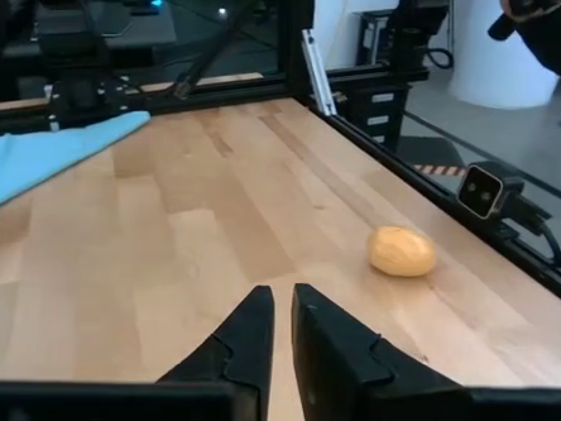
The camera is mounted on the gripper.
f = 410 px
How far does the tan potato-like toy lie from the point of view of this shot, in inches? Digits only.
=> 13.3
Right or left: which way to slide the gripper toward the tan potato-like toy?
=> right
